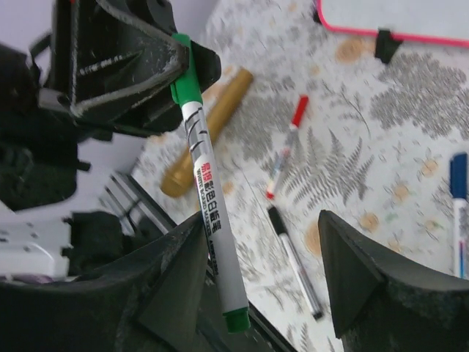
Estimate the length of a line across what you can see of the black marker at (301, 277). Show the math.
True size ≈ 13.8 cm
Edges: (271, 207), (319, 318)
Size in the image = √((319 − 271)² + (318 − 207)²) = 121 px
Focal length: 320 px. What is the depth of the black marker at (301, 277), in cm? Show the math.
Distance from the camera = focal length × true size ÷ size in the image = 320 × 13.8 ÷ 121 = 36.5 cm
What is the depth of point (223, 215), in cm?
12.8
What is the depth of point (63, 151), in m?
0.281
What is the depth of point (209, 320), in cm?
41.7
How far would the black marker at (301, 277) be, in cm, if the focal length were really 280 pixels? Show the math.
Distance from the camera = focal length × true size ÷ size in the image = 280 × 13.8 ÷ 121 = 31.9 cm
